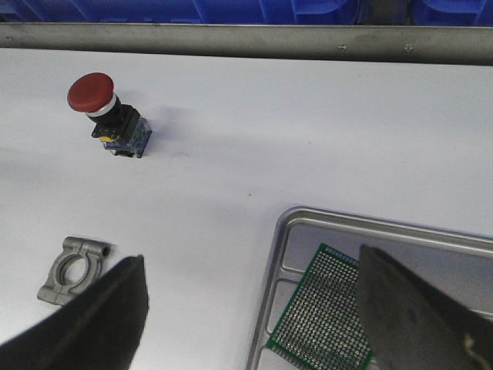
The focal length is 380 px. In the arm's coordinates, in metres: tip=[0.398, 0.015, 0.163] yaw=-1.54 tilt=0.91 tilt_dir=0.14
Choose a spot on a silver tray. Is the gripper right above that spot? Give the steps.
Silver tray: pixel (454, 261)
Where the gripper would land: (287, 347)
Error right in the image ~ 0.114 m
Error up in the image ~ 0.048 m
Image right, in the arm's axes = (cos(yaw), sin(yaw)) = (cos(-1.54), sin(-1.54)) = (0.031, -1.000)
Image up, in the arm's axes = (-sin(yaw), cos(yaw)) = (1.000, 0.031)
Move = error right * image right + error up * image up = 0.114 * (0.031, -1.000) + 0.048 * (1.000, 0.031) = (0.052, -0.113) m
Target = tip + move = (0.398, 0.015) + (0.052, -0.113) = (0.450, -0.098) m
Length of the move = sqrt(0.052**2 + (-0.113)**2) = 0.124 m
Lined up (within 0.02 m)? 0.124 >= 0.02, so no
